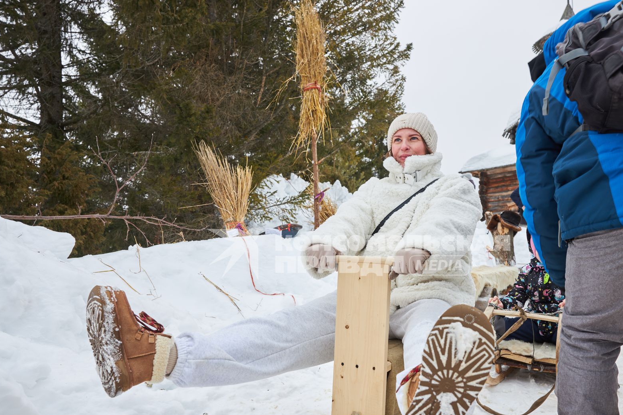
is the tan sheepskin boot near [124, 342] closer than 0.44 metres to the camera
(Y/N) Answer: N
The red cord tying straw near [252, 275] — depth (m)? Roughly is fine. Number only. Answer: 2.5
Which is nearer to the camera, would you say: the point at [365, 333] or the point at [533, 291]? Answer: point at [365, 333]
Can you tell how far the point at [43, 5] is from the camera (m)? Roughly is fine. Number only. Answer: 3.5
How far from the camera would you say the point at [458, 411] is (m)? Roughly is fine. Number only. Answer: 1.0
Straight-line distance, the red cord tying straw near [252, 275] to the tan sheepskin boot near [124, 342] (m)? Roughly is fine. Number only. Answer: 1.5
